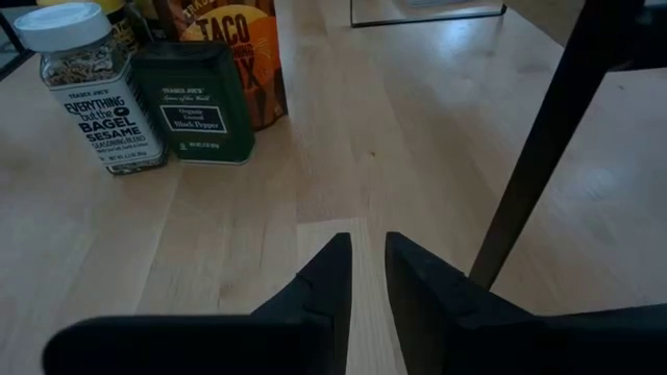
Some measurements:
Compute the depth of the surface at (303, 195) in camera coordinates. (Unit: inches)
9.2 in

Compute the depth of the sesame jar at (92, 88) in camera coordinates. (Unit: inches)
8.1 in

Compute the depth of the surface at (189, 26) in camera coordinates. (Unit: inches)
9.2 in

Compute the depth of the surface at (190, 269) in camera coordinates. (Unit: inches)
7.7 in

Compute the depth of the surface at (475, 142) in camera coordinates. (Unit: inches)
10.4 in

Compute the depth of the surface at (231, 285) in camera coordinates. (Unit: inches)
7.4 in

